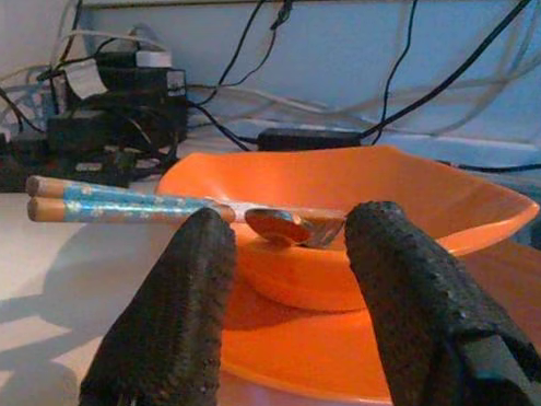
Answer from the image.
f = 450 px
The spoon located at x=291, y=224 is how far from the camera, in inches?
6.4 in
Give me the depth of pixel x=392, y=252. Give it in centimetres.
8.1 cm
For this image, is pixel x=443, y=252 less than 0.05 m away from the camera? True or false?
False
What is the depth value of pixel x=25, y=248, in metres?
0.309 m
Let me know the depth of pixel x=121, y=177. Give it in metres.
0.438 m
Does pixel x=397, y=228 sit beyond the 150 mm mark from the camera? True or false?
False
